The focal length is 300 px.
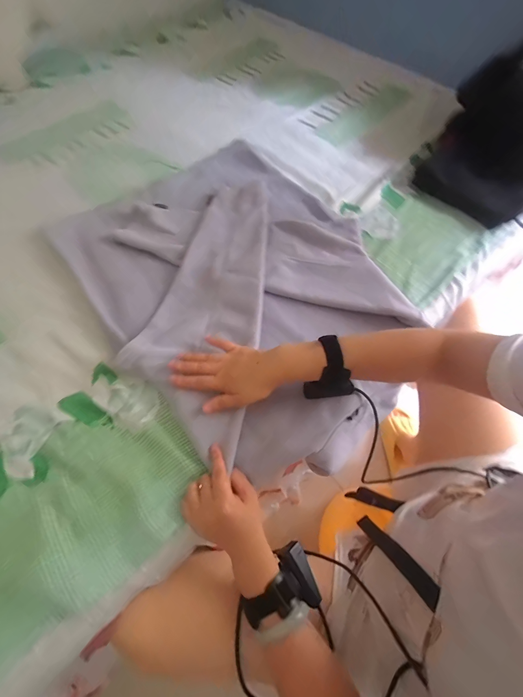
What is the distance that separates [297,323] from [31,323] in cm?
46.2

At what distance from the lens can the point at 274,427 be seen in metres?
0.429

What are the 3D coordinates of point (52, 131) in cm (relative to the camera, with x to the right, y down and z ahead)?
(-51.1, -53.0, 74.1)

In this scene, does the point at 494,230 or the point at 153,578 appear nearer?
the point at 153,578

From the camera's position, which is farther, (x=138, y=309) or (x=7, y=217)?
(x=7, y=217)

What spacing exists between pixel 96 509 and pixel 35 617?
0.115 metres

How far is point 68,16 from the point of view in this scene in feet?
2.975

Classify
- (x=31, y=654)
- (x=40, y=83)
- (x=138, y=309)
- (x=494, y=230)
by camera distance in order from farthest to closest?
(x=40, y=83), (x=494, y=230), (x=138, y=309), (x=31, y=654)

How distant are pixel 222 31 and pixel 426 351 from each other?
1312mm

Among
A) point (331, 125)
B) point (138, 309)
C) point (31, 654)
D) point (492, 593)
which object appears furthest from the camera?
point (331, 125)

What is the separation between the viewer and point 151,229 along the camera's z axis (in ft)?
1.973

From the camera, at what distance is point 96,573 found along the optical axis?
0.355 meters

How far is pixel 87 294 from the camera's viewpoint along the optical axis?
530 millimetres

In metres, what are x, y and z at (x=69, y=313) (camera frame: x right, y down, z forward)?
(-0.334, -0.060, 0.525)

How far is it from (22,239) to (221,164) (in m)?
0.457

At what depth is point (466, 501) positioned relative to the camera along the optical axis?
387mm

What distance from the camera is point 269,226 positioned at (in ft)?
2.008

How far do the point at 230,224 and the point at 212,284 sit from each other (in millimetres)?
138

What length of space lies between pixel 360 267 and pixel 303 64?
773 mm

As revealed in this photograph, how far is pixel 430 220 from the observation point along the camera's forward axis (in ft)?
2.029

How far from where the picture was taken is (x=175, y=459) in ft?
1.377

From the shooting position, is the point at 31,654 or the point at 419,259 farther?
the point at 419,259

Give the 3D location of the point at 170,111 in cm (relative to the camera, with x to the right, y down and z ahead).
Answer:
(-24.5, -63.6, 81.2)
